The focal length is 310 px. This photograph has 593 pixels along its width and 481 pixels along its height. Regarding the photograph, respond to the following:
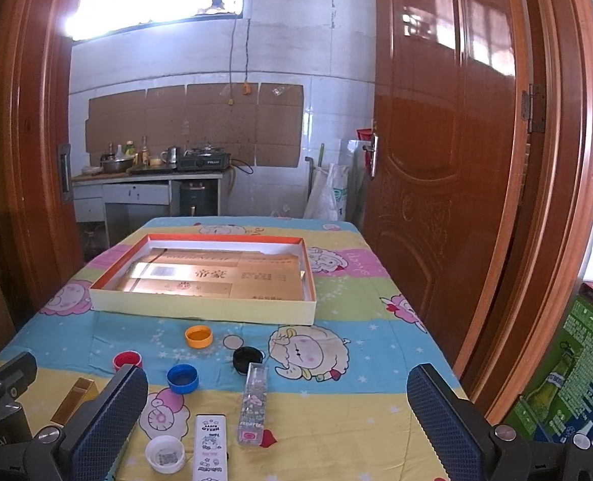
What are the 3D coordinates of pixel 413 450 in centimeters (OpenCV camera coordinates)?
(9.9, 16.8, 20.0)

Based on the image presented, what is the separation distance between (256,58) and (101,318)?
2316 mm

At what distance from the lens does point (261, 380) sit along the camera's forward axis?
254 millimetres

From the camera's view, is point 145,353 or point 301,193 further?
point 301,193

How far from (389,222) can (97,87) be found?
98.59 inches

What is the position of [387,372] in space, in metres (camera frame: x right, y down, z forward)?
(0.097, 0.135, 0.295)

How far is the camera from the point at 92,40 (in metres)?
1.845

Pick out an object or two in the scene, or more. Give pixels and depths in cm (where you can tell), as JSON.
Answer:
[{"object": "colourful cartoon cloth", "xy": [362, 436], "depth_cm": 21.7}, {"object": "white cartoon lighter", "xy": [211, 459], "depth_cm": 17.5}, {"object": "shallow open box", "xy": [205, 310], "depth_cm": 35.6}, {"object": "kitchen counter", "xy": [144, 178], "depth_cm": 178.9}, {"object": "gold lighter", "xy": [76, 400]}, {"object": "wooden door", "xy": [438, 133], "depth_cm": 75.8}]

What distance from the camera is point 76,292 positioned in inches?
15.04

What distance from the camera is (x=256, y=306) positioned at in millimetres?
358

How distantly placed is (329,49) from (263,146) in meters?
0.958

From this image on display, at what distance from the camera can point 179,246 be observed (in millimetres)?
562

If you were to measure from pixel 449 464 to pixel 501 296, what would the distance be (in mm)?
647

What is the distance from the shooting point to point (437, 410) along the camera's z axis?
7.6 cm

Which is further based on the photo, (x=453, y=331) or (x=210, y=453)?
(x=453, y=331)

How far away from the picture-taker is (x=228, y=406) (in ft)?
0.782

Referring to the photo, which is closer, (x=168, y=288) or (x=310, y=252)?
(x=168, y=288)

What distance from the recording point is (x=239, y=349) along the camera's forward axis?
29.9cm
